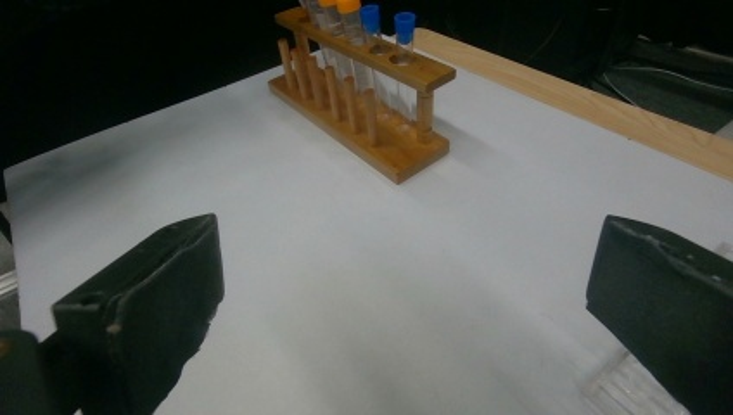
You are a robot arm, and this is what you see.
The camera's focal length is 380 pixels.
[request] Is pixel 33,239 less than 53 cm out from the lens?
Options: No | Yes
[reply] Yes
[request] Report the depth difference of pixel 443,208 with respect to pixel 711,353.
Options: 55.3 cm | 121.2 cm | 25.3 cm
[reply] 25.3 cm
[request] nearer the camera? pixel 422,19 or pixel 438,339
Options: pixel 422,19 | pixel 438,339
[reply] pixel 438,339
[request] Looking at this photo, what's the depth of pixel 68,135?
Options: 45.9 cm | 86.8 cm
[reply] 45.9 cm
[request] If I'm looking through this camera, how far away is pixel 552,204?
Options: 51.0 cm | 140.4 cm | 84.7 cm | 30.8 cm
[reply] 30.8 cm
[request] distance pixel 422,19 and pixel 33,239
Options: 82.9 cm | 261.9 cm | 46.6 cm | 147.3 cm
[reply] 147.3 cm
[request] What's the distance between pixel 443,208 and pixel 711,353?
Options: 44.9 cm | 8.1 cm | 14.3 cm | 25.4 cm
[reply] 25.4 cm
